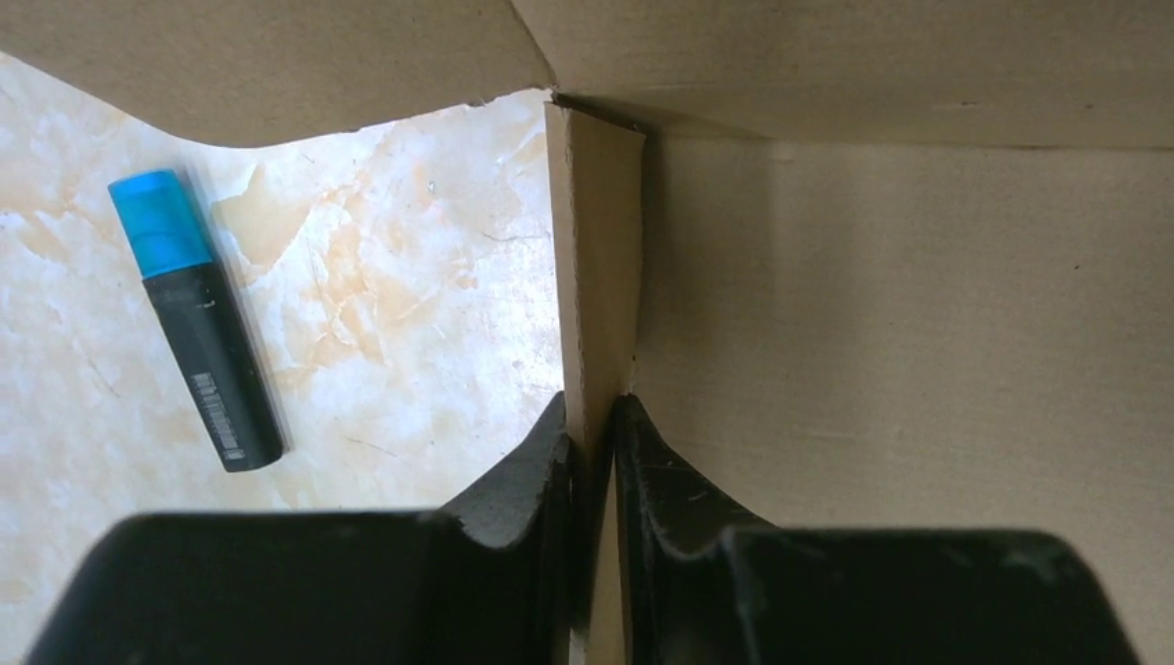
<question>Which side edge, right or left, would the marker at pixel [184, 284] leave the frame through if it took the shortest horizontal path out?</question>
<answer>Left</answer>
<question>Relative to the box at pixel [861, 179], is steering to the right a move away from or toward it?</question>
<answer>Toward</answer>
